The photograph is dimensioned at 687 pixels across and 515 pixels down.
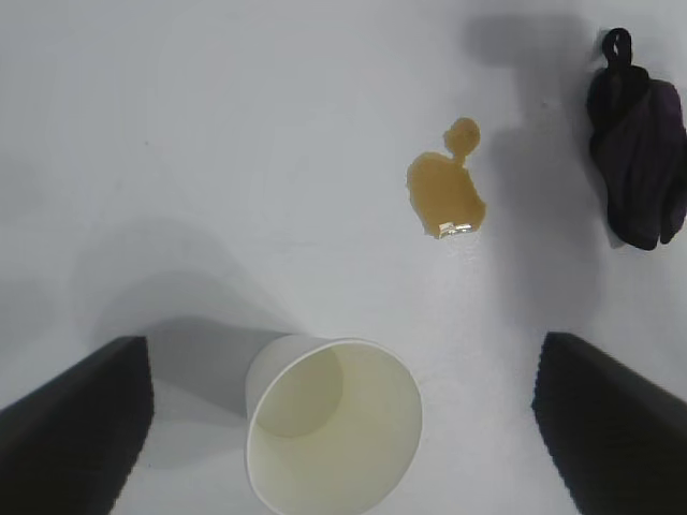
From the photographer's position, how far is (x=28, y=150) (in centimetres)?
24.1

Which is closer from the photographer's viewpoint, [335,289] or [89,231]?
[89,231]

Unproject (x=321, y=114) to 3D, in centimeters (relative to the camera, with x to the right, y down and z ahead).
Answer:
(-1.5, -6.5, 27.9)

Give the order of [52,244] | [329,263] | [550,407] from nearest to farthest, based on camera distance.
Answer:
1. [550,407]
2. [52,244]
3. [329,263]

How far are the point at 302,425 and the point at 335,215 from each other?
10.6 cm

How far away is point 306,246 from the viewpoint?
27.7 centimetres

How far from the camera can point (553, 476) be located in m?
0.32

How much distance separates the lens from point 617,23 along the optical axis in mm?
319

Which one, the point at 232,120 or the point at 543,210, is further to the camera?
the point at 543,210

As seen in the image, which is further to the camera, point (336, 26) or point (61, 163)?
point (336, 26)

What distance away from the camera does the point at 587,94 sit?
0.31 m

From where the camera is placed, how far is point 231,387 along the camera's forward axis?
0.27 m

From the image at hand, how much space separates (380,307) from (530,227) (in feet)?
0.32

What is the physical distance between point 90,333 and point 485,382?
0.660ft

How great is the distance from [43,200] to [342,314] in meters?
0.15

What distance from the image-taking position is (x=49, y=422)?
0.09 meters

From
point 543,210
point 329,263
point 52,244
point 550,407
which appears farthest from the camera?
point 543,210

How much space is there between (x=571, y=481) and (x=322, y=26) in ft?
0.78

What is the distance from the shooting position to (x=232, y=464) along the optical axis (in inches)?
10.48

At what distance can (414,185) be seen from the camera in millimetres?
290

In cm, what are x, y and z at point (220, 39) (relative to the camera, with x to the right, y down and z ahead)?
(-6.2, -9.7, 26.5)

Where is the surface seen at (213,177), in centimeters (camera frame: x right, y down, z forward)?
(-6.6, -3.1, 26.4)

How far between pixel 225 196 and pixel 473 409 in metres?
0.17
